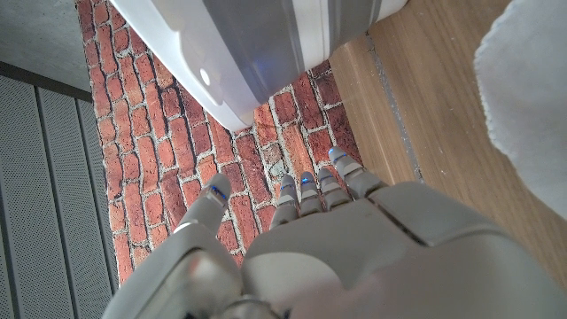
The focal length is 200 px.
Q: distance between the point at (x=59, y=112) and the point at (x=216, y=159) in inches? Number only. Answer: 53.0
Work out how far the point at (x=194, y=114) is from the camera's viewpoint. (in inches) Number only. Answer: 25.0
Compute the depth of the point at (x=456, y=140) in camera coordinates. (in inches) Number only. Answer: 7.0
Tell me: the point at (x=190, y=17) or the point at (x=511, y=180), which is nearer the camera? Answer: point at (x=190, y=17)
I'd like to know which is nearer the camera: the point at (x=59, y=112) or the point at (x=256, y=167). Answer: point at (x=256, y=167)
Give the depth of the point at (x=216, y=159) relative to the camera. (in inches) Number only. Answer: 23.8
